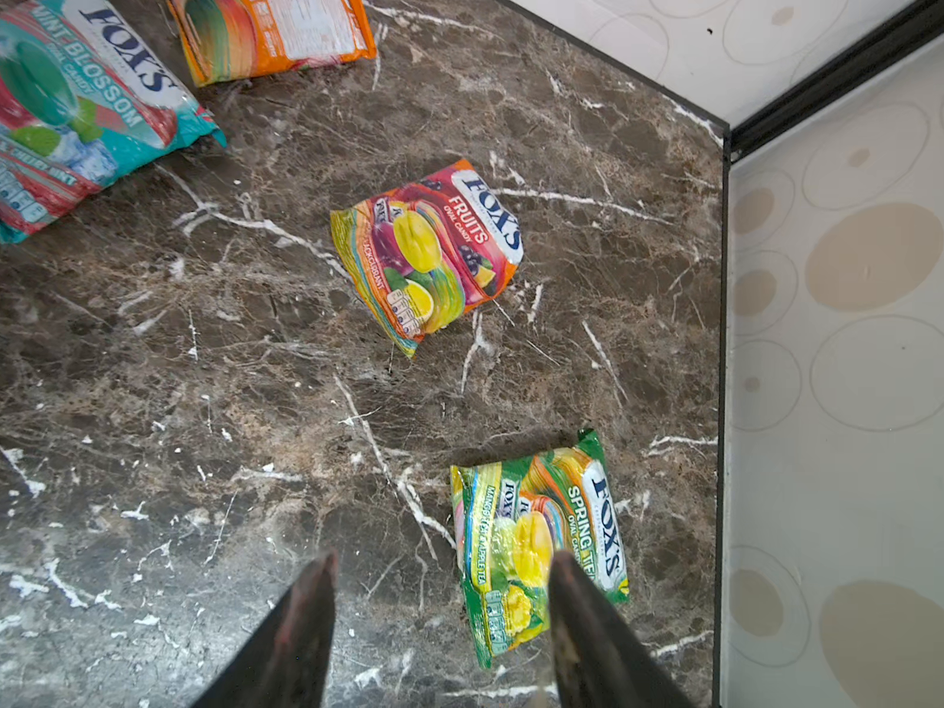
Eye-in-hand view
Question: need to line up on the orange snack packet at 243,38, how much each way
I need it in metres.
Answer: left: 0.149; up: 0.152

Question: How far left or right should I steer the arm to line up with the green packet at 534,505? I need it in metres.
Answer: right: 0.074

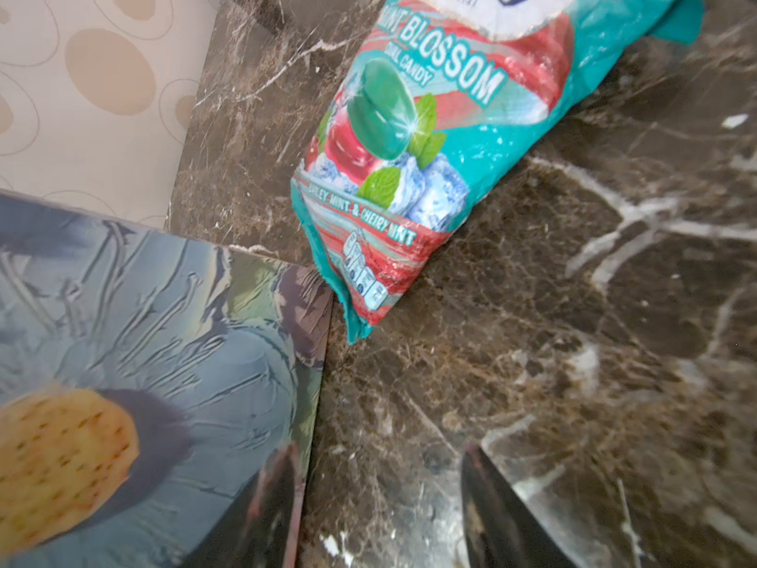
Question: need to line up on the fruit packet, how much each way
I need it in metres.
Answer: right: 0.033; up: 0.097

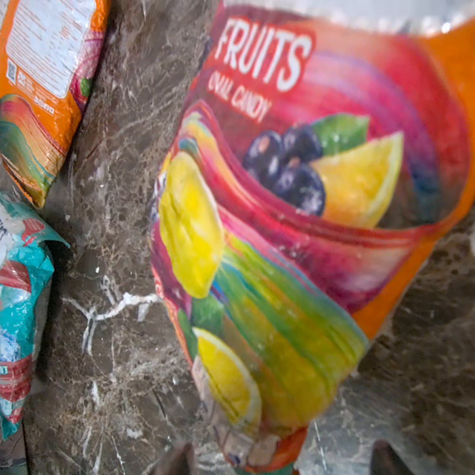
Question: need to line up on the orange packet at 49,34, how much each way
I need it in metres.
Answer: left: 0.139; up: 0.127

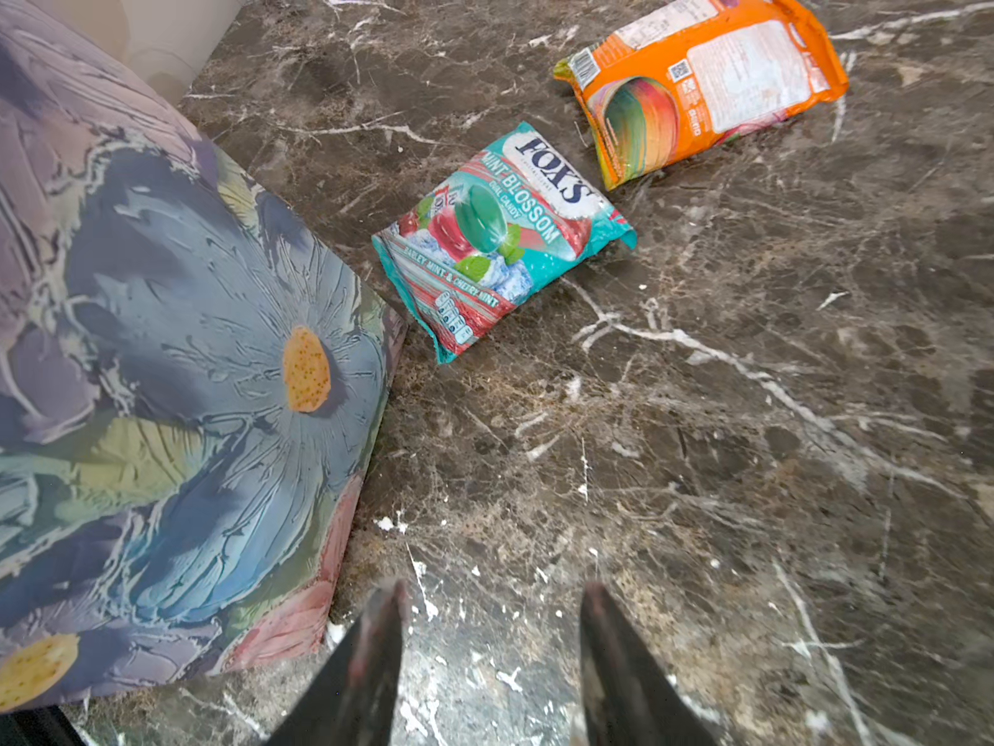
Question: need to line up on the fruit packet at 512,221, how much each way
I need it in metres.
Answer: right: 0.019; up: 0.045

